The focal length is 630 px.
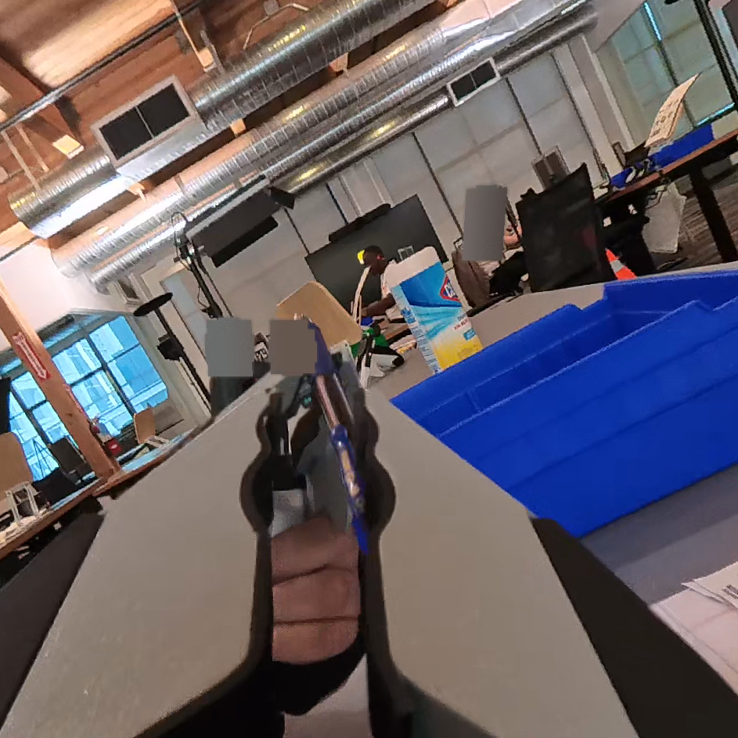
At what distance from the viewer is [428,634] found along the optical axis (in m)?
0.073

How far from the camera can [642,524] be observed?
0.371m

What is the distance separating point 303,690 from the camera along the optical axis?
0.259 m

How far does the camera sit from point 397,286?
964 millimetres

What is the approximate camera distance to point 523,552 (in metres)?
0.087

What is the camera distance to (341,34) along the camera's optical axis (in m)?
4.730

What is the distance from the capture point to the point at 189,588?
7.7 cm

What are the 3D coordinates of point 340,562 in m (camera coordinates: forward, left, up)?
(0.276, 0.014, -0.090)

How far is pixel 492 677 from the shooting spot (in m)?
0.068

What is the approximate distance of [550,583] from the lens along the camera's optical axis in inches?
3.24
